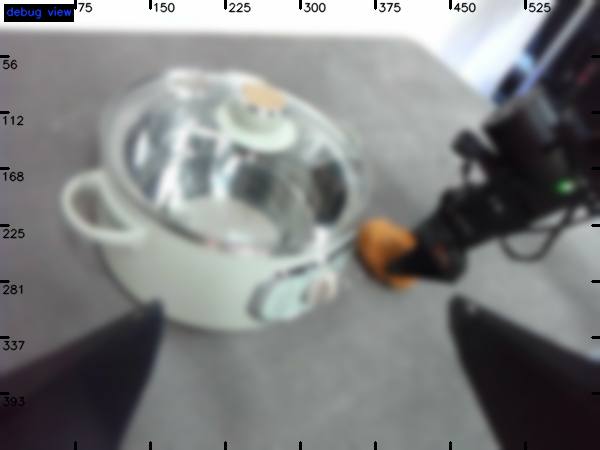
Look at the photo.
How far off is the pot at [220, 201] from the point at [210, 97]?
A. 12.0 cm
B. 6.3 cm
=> A. 12.0 cm
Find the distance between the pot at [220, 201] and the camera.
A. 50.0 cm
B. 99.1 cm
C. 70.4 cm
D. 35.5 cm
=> A. 50.0 cm
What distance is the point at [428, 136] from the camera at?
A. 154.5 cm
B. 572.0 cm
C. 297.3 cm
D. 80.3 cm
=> D. 80.3 cm
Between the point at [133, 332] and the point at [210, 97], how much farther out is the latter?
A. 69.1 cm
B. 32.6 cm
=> B. 32.6 cm
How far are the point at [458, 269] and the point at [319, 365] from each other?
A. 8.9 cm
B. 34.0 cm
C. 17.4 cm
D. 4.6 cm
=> C. 17.4 cm
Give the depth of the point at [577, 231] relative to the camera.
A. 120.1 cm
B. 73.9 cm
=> B. 73.9 cm
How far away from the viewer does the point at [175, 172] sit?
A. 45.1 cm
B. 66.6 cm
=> A. 45.1 cm
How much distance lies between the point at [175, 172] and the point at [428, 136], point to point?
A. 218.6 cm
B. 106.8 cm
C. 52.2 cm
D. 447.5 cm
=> C. 52.2 cm
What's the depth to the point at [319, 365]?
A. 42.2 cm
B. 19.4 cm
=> A. 42.2 cm
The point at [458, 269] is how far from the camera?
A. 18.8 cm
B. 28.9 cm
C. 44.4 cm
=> C. 44.4 cm
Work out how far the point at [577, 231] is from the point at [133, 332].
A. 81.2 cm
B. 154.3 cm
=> A. 81.2 cm
